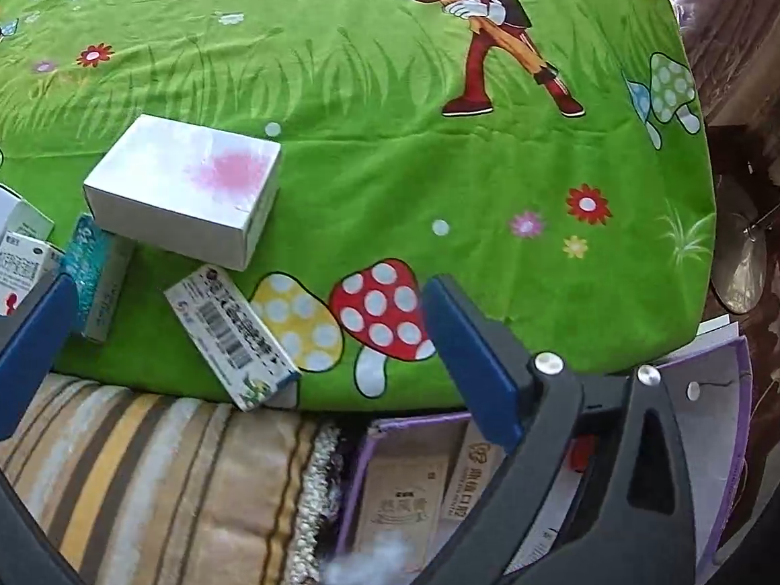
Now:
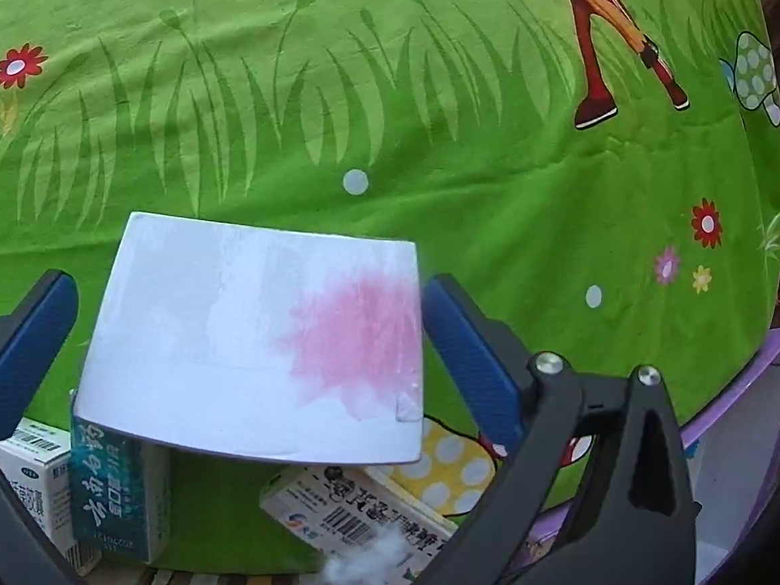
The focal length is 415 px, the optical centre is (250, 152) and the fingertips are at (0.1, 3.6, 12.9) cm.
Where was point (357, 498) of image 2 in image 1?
[222, 296]
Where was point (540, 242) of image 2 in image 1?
[394, 180]
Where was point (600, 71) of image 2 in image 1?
[484, 83]
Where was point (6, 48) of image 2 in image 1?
[87, 43]
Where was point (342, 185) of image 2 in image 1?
[264, 130]
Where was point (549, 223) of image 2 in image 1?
[404, 170]
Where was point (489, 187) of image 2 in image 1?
[362, 143]
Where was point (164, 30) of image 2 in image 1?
[187, 43]
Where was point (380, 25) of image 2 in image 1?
[315, 48]
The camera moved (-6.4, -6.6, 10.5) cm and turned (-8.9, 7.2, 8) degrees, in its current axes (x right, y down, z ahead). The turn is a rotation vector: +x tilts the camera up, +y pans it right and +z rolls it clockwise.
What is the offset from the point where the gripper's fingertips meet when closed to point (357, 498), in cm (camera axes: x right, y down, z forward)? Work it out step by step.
Same point in image 1: (222, 296)
Lens distortion: too large to triangulate
Depth by eye ≈ 9.3 cm
Right of the camera ≈ 3.4 cm
Down from the camera ≈ 10.9 cm
From the fingertips = (right, down, depth) − fingertips = (3.4, 10.9, 9.3) − (0.1, 3.6, 12.9) = (3.3, 7.3, -3.6) cm
Between the fingers? no
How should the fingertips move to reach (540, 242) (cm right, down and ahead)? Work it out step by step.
Same point in image 1: (394, 180)
Lens distortion: too large to triangulate
Depth by eye ≈ 13.5 cm
Right of the camera ≈ 11.7 cm
Down from the camera ≈ 3.6 cm
From the fingertips = (right, down, depth) − fingertips = (11.7, 3.6, 13.5) − (0.1, 3.6, 12.9) = (11.6, 0.0, 0.6) cm
Between the fingers? no
